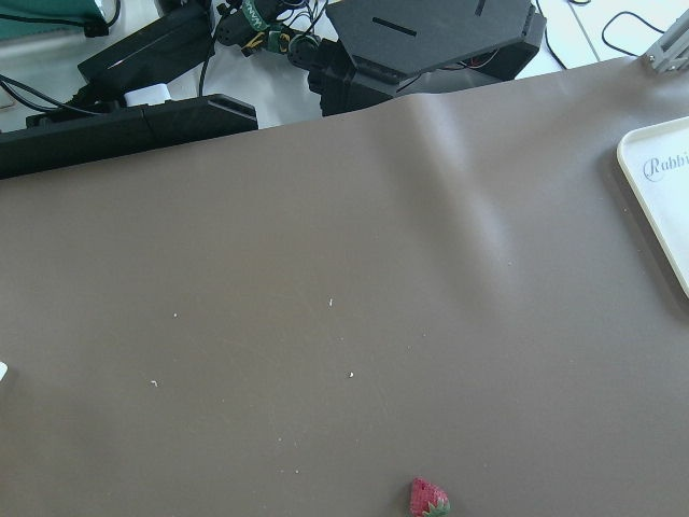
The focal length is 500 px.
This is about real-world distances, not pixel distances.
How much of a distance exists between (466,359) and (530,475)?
11.7 centimetres

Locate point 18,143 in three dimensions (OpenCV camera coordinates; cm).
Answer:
(-30.1, -10.9, 46.1)

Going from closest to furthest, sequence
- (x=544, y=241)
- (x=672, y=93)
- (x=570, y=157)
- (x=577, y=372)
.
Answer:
(x=577, y=372), (x=544, y=241), (x=570, y=157), (x=672, y=93)

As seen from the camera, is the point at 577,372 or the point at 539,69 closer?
the point at 577,372

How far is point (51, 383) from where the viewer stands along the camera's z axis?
0.44 meters

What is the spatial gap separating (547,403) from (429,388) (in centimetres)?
11.6

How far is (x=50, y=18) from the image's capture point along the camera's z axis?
2.047 ft

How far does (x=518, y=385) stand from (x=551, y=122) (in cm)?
30.4

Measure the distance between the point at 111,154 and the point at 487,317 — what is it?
1.360 ft

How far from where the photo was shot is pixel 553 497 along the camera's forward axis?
45.3 centimetres

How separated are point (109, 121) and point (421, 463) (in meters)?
0.43

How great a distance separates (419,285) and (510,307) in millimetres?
95

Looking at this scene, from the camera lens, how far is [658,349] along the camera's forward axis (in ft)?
1.67

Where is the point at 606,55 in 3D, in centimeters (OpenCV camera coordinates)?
(39.0, -30.7, 74.5)

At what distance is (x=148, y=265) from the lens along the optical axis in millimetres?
480

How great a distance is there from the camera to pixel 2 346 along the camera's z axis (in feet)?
1.46

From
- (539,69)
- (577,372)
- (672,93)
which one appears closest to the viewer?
(577,372)

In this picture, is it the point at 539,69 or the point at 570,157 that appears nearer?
the point at 570,157

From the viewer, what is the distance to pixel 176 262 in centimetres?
48.4

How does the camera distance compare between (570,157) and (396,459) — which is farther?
(570,157)

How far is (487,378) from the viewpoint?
1.576 ft

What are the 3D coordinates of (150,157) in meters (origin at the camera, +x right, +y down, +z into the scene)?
(-0.200, -0.106, 0.515)

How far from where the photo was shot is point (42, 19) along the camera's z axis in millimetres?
620
